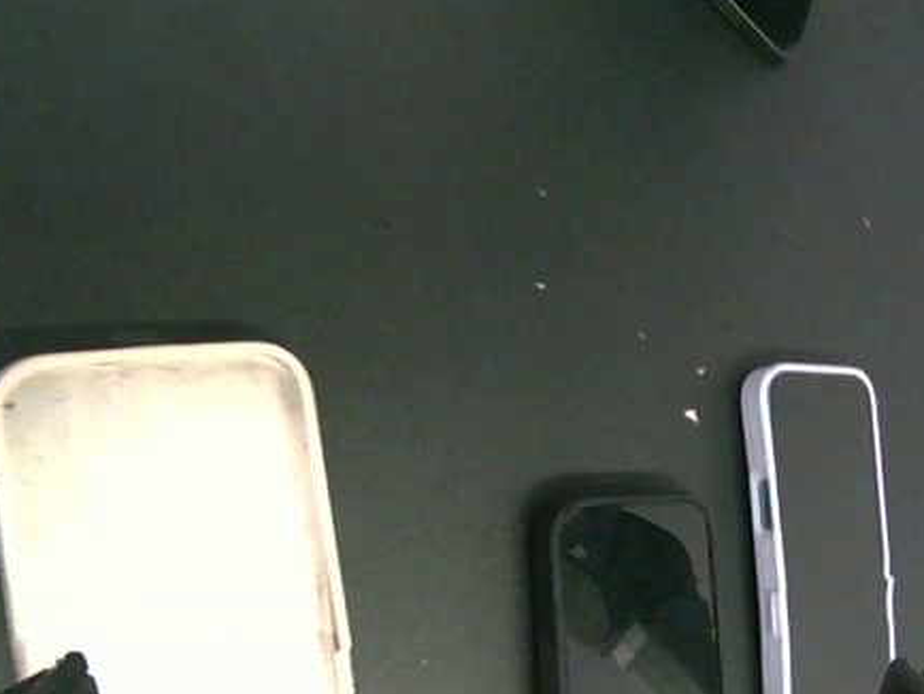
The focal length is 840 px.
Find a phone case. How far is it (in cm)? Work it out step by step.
Position in the image: (162, 494)
Edges: (14, 668), (345, 616)
Apparent size = √((345 - 14)² + (668 - 616)²) = 335 px
True size ≈ 7.8 cm
Distance = focal length × true size / apparent size = 840 × 7.8 / 335 = 19.6 cm
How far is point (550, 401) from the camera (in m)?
0.28
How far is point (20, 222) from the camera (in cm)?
19.5
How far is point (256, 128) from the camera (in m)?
0.23
